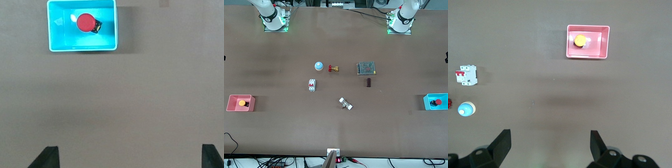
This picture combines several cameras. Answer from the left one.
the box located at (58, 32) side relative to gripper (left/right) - Left.
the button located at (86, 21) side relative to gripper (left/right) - Left.
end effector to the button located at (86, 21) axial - 344 mm.
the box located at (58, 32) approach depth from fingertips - 391 mm.
